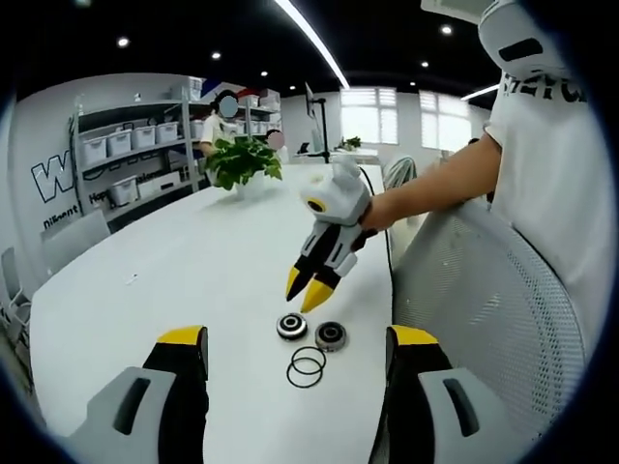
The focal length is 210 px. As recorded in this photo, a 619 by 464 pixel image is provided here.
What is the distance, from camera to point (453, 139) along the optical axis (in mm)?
4189

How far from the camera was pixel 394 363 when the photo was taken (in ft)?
0.250

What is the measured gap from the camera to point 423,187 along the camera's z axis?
0.279 m

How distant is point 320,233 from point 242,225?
16.35 inches

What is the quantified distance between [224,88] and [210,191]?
3.364m

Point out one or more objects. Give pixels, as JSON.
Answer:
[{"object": "rings", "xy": [307, 365]}]

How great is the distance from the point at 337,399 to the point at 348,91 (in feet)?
20.672

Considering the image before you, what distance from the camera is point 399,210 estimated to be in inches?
11.40

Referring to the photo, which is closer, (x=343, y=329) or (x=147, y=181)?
(x=343, y=329)

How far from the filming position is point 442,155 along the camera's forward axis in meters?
4.145

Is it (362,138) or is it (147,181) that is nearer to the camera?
(147,181)

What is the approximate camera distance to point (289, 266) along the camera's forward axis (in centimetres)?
42.6

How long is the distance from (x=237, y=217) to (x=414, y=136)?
18.786 feet

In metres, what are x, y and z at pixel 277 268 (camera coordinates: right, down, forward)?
(-0.059, 0.069, 0.423)

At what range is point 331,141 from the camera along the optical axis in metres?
5.363

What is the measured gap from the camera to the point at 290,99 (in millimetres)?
4920

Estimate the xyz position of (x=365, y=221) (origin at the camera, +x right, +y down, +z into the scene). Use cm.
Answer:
(8.3, -1.9, 27.5)

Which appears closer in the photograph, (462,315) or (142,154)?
(462,315)
